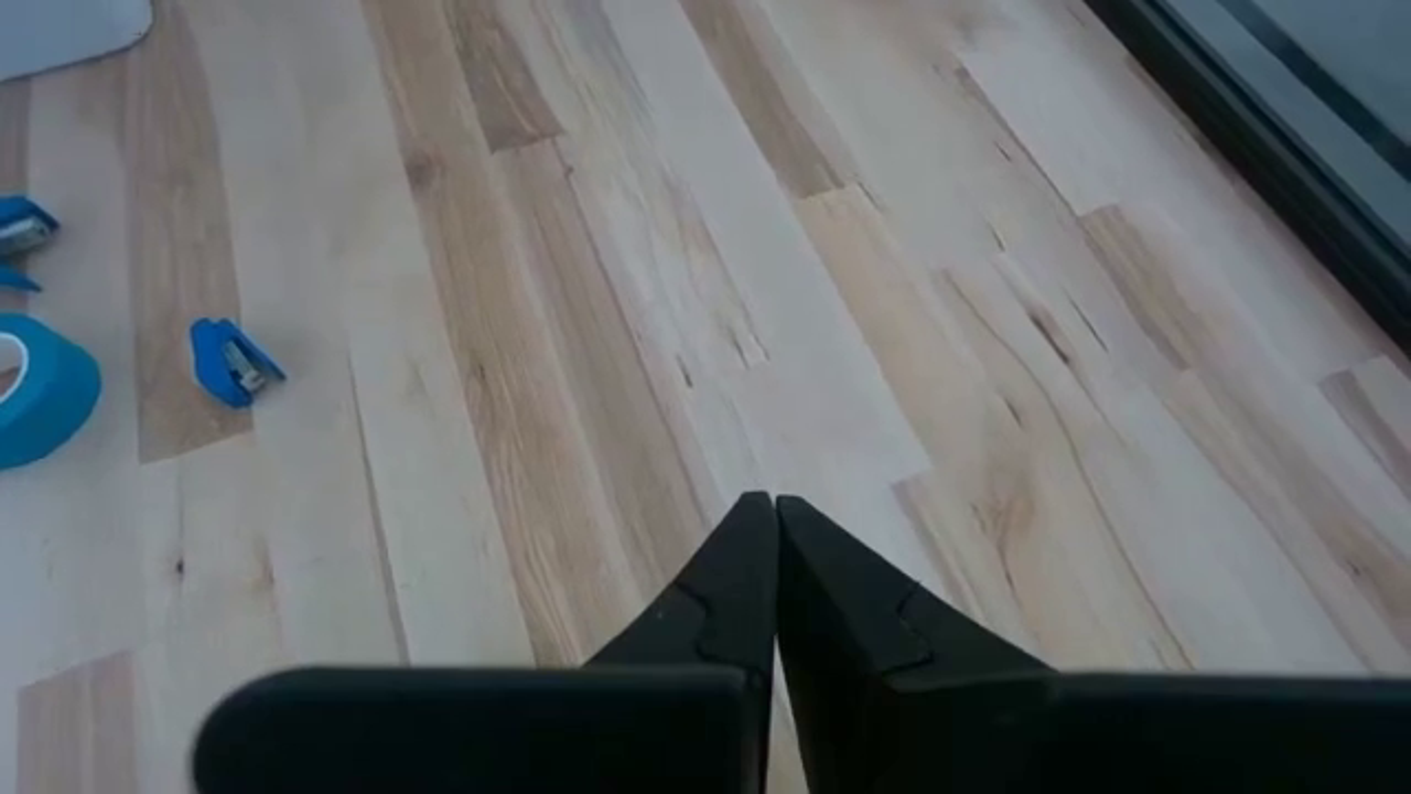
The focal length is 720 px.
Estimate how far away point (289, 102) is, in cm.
38.5
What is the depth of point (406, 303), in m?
0.332
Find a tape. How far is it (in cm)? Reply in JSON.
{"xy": [51, 384], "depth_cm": 29.0}
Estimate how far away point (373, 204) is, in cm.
35.7
